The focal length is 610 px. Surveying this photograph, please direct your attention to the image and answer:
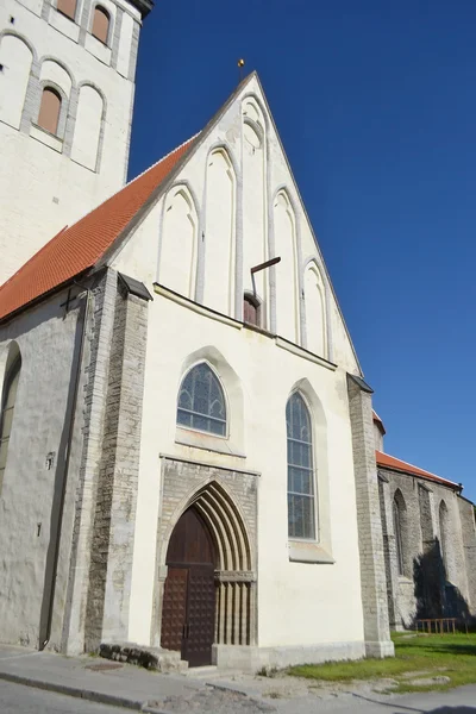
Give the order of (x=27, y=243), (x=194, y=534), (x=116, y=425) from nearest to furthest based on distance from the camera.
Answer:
(x=116, y=425) → (x=194, y=534) → (x=27, y=243)

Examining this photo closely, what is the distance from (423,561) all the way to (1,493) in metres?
18.7

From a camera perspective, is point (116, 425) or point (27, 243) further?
point (27, 243)

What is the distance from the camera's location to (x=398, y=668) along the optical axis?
11.8 metres

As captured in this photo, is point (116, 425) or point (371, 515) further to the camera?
point (371, 515)

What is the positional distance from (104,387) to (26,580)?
11.8 feet

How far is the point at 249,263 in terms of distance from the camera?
1529 cm

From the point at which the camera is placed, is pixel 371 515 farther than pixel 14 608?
Yes

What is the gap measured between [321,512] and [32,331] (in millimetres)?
8020

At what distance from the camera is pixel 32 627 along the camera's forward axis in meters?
10.0

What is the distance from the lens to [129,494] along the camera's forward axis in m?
10.2

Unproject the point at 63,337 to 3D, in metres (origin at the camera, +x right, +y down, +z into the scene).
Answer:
(-3.48, -0.39, 12.08)

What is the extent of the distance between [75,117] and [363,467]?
16154mm

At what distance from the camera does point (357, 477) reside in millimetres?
15906

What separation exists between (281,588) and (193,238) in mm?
7923

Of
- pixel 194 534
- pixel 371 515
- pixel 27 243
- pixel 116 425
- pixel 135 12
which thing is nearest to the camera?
pixel 116 425

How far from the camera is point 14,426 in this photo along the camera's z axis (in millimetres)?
12586

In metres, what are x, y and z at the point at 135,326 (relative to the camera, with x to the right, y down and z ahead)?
(-1.91, -0.56, 11.26)

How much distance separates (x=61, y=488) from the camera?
10633 millimetres

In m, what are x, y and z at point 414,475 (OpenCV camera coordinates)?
(7.66, 5.13, 26.25)

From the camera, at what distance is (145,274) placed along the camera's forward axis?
12328mm

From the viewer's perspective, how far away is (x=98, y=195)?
21.6 m

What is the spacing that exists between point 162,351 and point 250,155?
7.45 m
